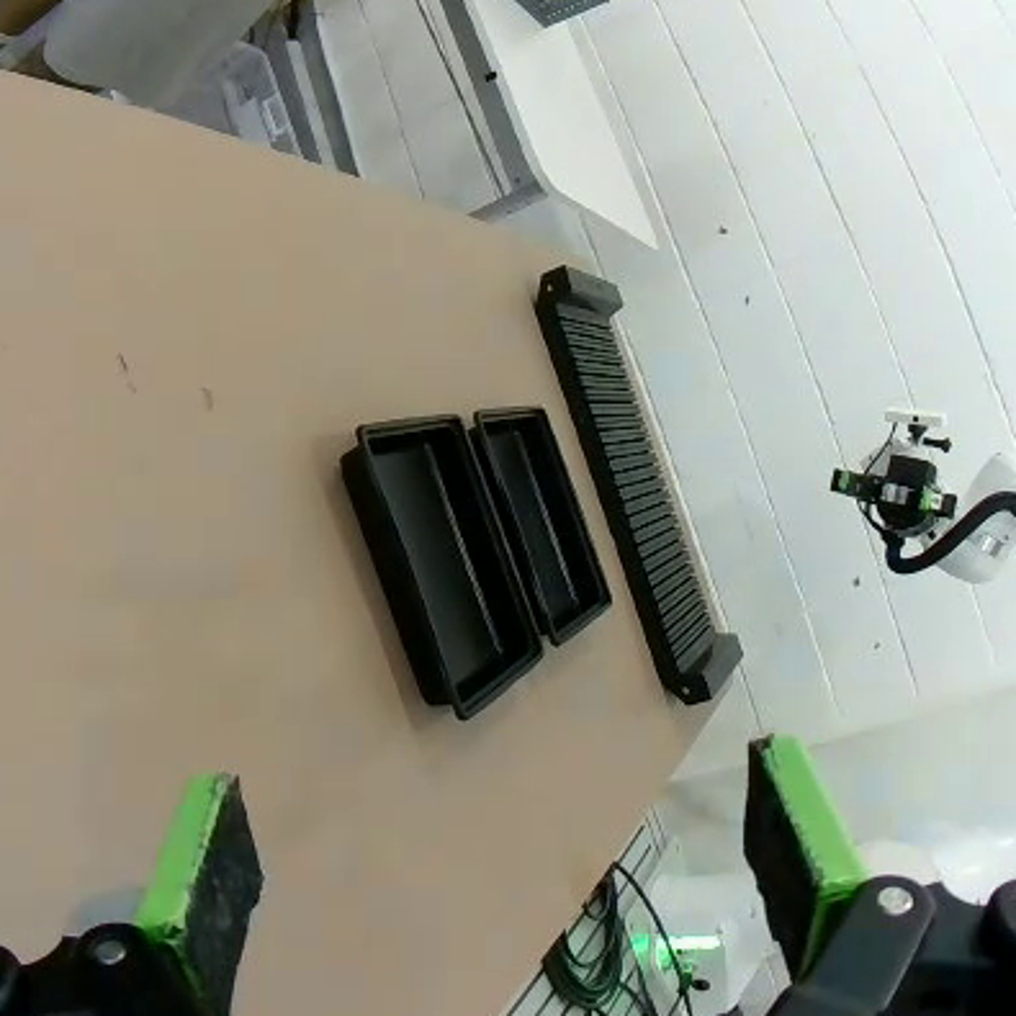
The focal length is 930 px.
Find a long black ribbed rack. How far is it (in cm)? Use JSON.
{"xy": [574, 307], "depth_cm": 100.5}
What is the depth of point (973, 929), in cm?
9.4
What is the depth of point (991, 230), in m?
1.797
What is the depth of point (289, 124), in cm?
244.9
